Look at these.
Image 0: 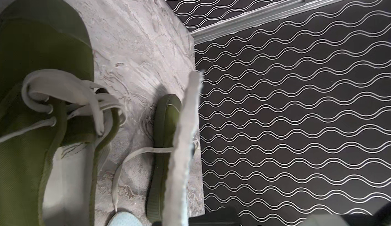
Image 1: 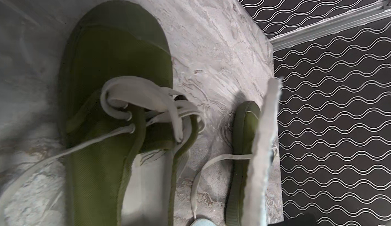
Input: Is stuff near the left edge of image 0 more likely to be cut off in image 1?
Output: No
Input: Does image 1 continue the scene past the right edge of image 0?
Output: No
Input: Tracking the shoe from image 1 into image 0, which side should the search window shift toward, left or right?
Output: Left
